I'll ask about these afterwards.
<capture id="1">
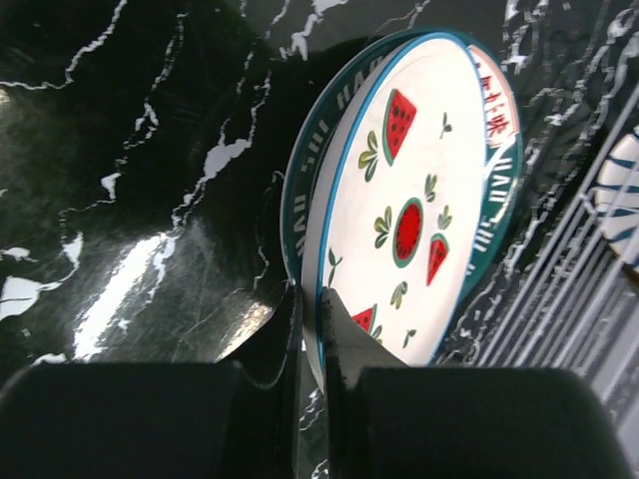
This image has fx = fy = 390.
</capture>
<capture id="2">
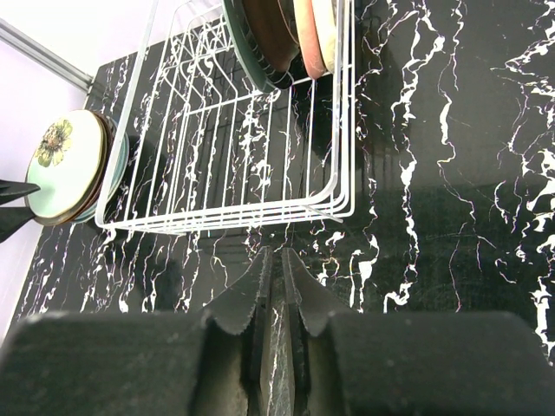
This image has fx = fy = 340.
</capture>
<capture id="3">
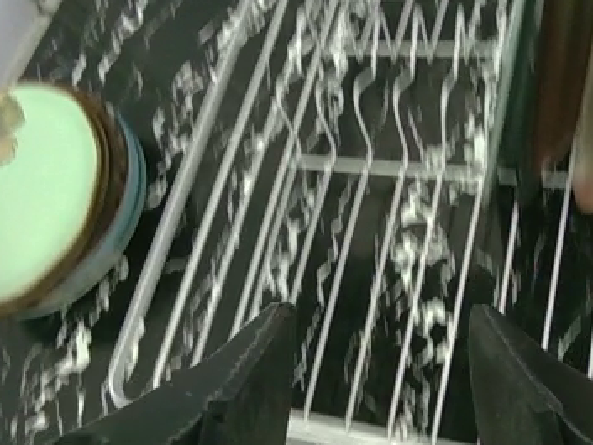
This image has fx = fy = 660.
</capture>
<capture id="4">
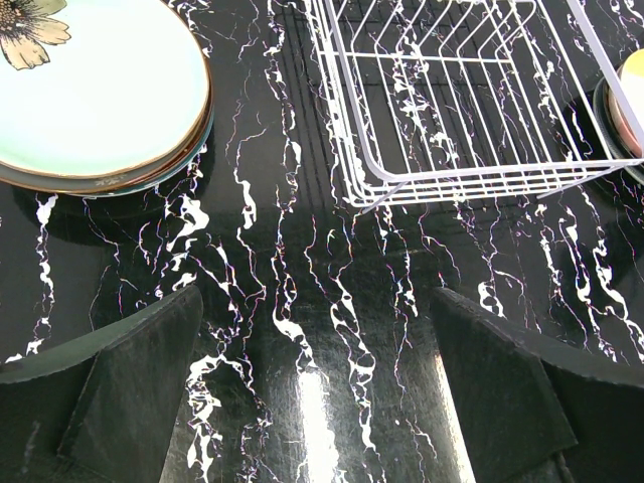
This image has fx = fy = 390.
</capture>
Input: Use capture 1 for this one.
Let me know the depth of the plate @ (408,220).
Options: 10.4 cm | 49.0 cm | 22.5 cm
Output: 22.5 cm
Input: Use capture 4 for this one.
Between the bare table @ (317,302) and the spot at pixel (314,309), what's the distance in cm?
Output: 0.7 cm
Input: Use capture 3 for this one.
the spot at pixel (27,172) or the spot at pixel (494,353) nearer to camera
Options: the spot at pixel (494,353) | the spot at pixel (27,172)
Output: the spot at pixel (494,353)
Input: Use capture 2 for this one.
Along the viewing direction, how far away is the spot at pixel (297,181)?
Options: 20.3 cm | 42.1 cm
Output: 42.1 cm
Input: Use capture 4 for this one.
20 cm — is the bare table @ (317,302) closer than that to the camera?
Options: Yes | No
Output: No
